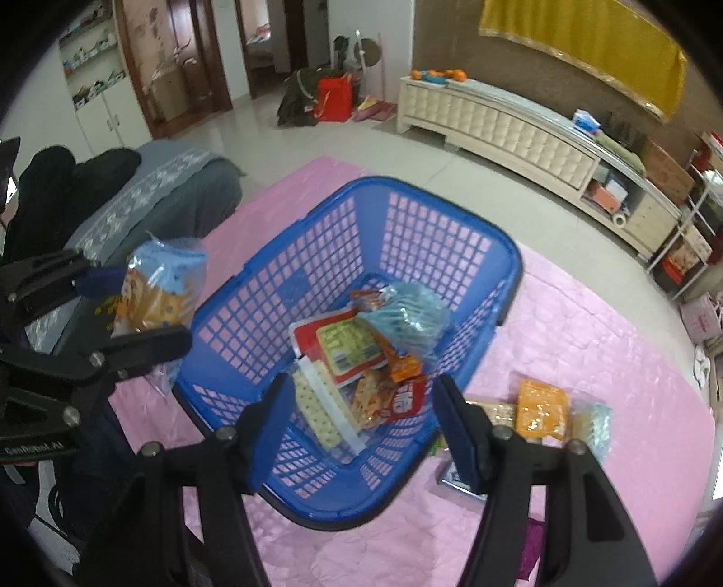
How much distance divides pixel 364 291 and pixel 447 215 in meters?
0.12

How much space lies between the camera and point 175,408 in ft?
0.85

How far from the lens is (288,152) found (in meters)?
1.38

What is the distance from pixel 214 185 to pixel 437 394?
0.71 metres

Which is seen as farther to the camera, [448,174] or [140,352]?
[448,174]

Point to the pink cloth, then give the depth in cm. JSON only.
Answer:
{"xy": [588, 343], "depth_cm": 29.2}

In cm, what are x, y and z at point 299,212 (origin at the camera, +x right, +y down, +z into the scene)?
(-10.3, -15.4, 42.1)

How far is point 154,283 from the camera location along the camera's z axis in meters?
0.10

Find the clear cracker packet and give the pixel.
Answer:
(323, 416)

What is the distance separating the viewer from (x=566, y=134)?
85.5 cm

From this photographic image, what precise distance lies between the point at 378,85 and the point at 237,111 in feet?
4.61

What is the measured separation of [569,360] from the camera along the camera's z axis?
28.3 centimetres

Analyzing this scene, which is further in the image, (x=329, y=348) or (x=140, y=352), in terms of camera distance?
(x=329, y=348)

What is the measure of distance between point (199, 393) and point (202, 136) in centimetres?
249.1

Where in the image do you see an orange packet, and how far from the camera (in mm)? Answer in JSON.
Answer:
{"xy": [540, 409], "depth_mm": 241}

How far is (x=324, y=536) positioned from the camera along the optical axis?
0.647ft

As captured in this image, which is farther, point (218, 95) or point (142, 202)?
point (218, 95)

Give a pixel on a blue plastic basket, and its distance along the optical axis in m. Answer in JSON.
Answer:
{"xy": [434, 235], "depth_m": 0.264}

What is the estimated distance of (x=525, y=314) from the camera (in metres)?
0.32

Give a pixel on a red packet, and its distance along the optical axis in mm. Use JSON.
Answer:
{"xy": [407, 400], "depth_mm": 230}

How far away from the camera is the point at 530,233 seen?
1.02 meters

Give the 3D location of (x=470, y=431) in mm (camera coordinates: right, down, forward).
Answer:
(34, 40, 77)
